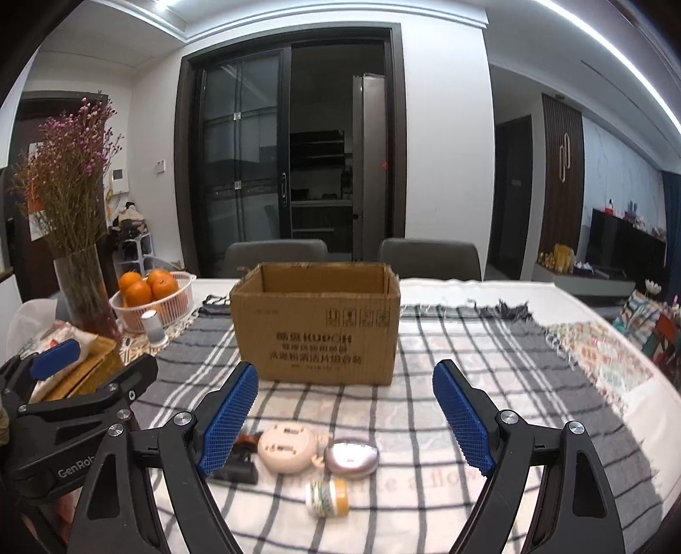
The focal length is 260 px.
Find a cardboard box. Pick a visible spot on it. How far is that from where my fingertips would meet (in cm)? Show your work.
Where the fingertips would meet: at (346, 366), depth ≈ 12.9 cm
Cardboard box: at (317, 324), depth ≈ 33.8 cm
Forward = object depth − fingertip depth = 33.8 − 12.9 = 20.9 cm
Right of the fingertips ≈ -3.6 cm
Down from the fingertips ≈ 0.3 cm
Total distance = √(forward² + right² + down²) = √(20.9² + (-3.6)² + 0.3²) = 21.2 cm
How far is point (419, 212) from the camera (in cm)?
149.8
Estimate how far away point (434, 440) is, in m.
0.282
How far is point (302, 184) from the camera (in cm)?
358.1
